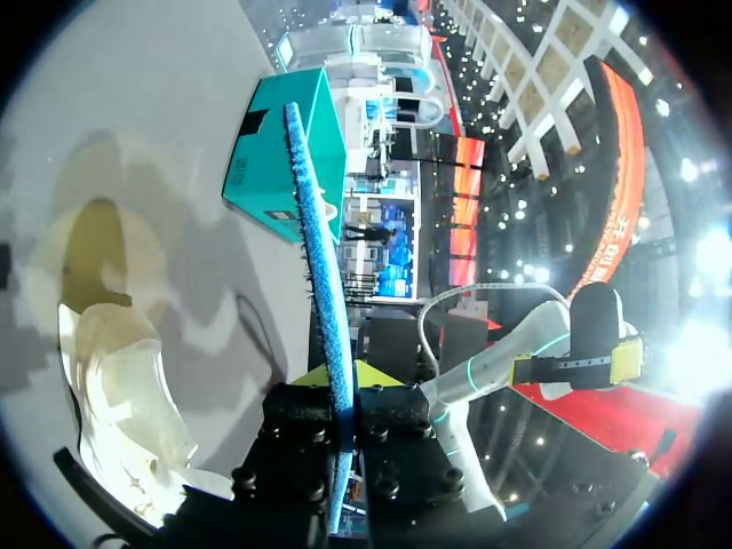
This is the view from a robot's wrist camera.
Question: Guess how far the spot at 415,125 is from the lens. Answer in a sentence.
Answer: It's roughly 5.05m from the lens.

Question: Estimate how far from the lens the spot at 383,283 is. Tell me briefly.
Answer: Roughly 6.07m from the viewpoint.

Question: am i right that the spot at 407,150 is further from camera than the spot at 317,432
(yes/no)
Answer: yes

